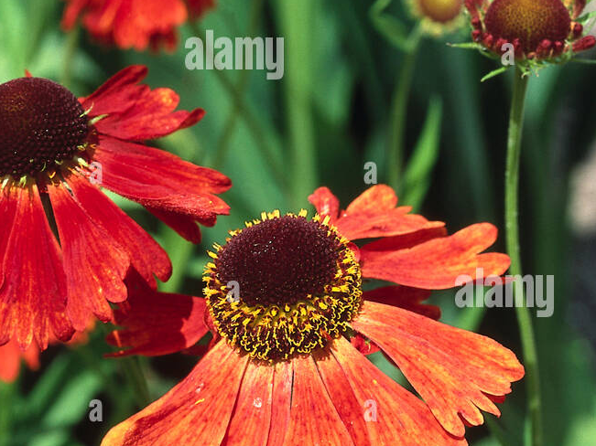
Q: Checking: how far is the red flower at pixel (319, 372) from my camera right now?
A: 0.218 m
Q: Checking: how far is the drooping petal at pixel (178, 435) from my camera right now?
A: 0.209 m
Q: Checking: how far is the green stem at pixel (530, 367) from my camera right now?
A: 0.223 m
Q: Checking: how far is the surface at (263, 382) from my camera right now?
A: 0.218 m
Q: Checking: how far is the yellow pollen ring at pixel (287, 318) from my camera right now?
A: 0.217 m
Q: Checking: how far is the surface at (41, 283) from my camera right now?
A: 0.211 m
